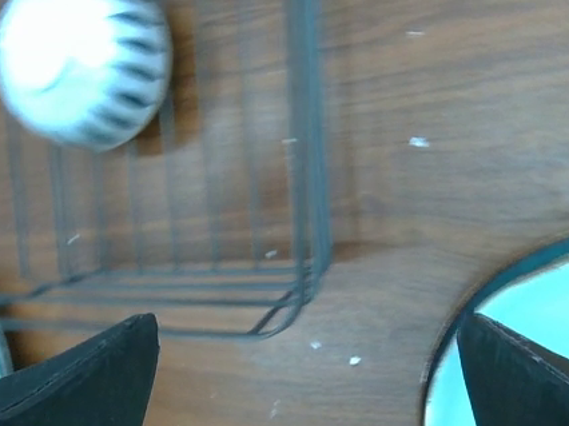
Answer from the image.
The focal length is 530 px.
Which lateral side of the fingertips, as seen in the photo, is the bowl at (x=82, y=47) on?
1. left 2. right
1. left
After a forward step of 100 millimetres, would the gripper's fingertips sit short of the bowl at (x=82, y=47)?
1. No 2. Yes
2. Yes
